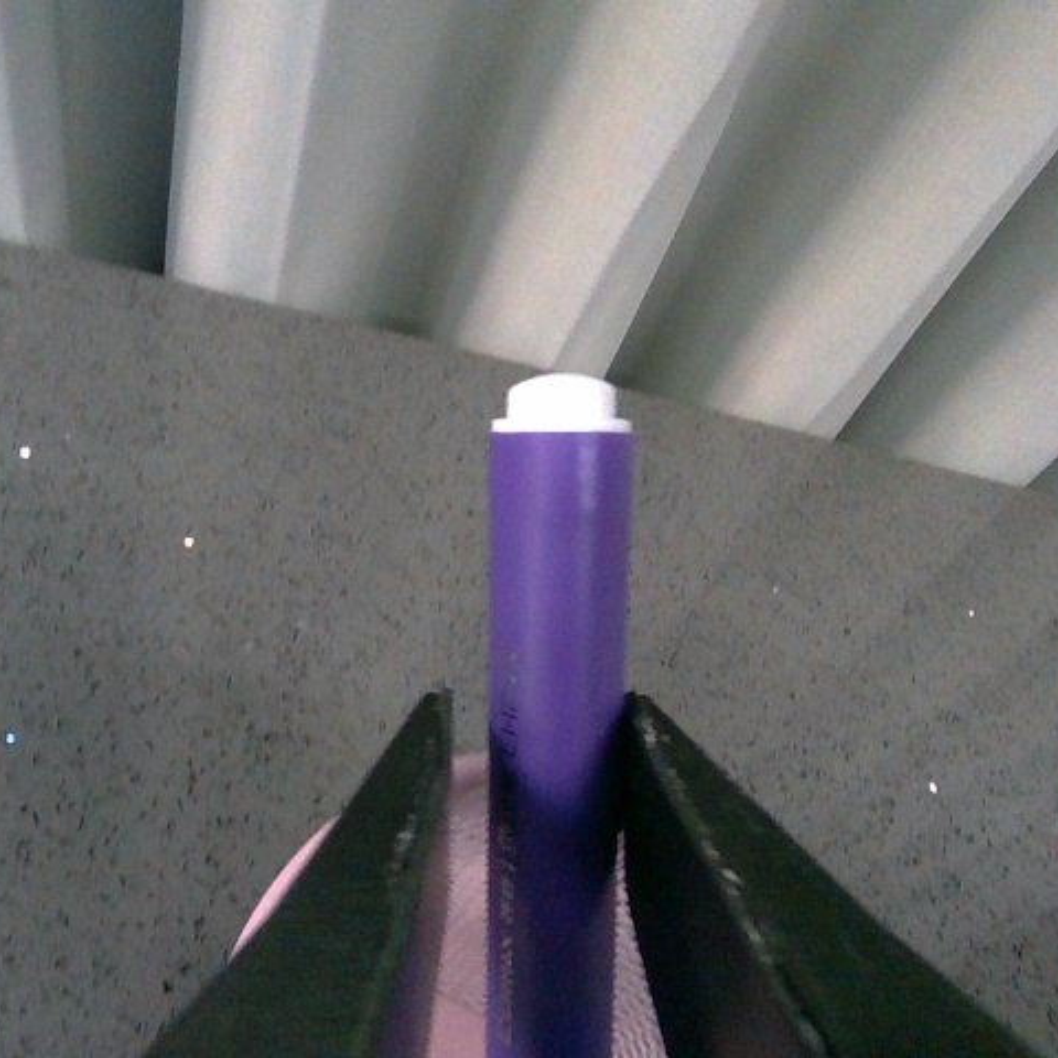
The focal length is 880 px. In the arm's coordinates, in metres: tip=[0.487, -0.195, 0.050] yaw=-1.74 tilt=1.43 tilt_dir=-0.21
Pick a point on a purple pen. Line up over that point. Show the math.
Purple pen: at (563, 452)
Spot straight below the gripper: (524, 727)
Gap right in the image ≈ -0.007 m, ignoring height (the point only appears right of the landing spot because of the viewpoint)
Gap up in the image ≈ 0.008 m
Image right, in the arm's axes = (cos(yaw), sin(yaw)) = (cos(-1.74), sin(-1.74)) = (-0.168, -0.986)
Image up, in the arm's axes = (-sin(yaw), cos(yaw)) = (0.986, -0.168)
Move = gap right × image right + gap up × image up = -0.007 × (-0.168, -0.986) + 0.008 × (0.986, -0.168) = (0.009, 0.006) m
Goal = tip + move = (0.487, -0.195) + (0.009, 0.006) = (0.496, -0.189) m
Distance to move = √(0.009² + 0.006²) = 0.011 m
Already lined up (within 0.02 m)? 0.011 < 0.02, so yes
